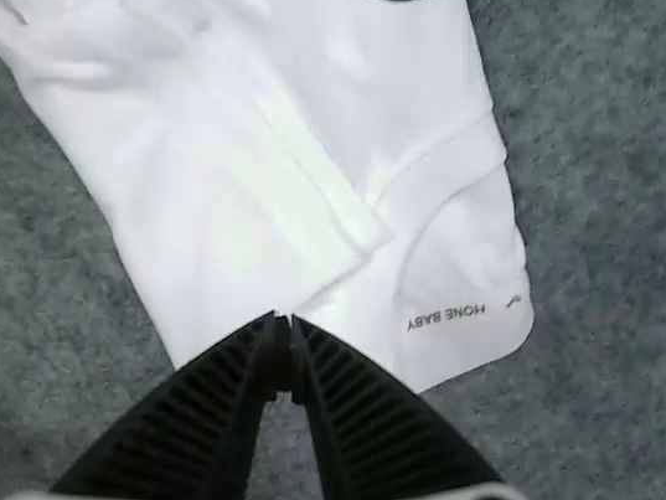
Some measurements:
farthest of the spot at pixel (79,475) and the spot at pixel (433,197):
The spot at pixel (433,197)
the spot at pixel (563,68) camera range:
18 cm
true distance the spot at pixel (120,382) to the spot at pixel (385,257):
12 cm
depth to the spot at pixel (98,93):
18 cm
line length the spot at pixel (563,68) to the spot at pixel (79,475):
18 cm
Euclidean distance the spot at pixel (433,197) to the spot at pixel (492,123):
3 cm
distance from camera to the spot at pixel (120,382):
23 cm
